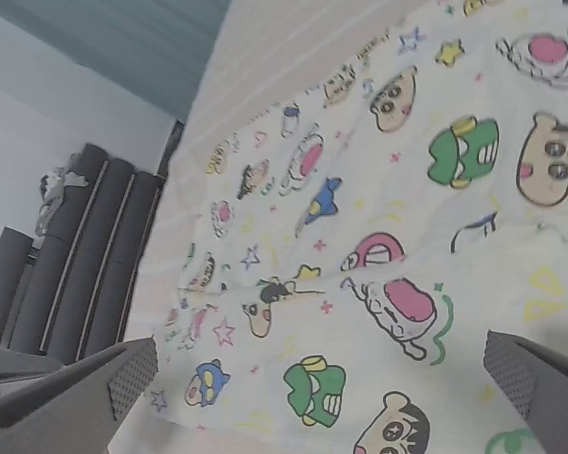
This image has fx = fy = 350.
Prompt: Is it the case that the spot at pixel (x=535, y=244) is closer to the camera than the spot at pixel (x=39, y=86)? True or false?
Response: true

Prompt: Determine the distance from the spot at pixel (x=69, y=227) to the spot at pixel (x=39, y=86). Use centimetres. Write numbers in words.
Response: eighty-eight centimetres

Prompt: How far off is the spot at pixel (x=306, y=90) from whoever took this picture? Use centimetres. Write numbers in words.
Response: thirty-four centimetres

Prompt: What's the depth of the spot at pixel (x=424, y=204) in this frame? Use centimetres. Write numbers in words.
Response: twenty centimetres

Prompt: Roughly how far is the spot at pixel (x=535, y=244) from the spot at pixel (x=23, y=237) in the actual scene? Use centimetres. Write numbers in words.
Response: two hundred eight centimetres

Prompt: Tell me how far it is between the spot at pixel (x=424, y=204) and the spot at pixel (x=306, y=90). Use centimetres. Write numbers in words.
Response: twenty centimetres

